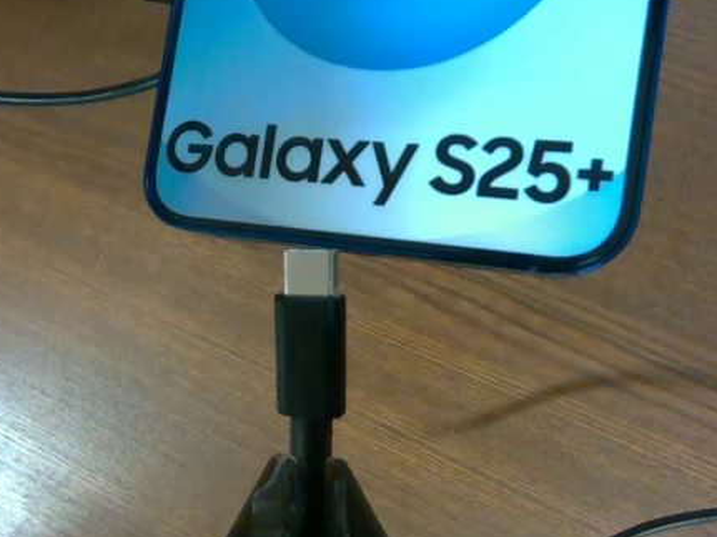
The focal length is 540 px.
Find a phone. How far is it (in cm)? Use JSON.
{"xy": [405, 138], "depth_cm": 8.3}
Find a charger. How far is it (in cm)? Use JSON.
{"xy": [308, 348], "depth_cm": 9.1}
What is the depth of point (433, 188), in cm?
8.2
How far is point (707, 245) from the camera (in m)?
0.28
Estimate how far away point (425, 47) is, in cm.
8.4
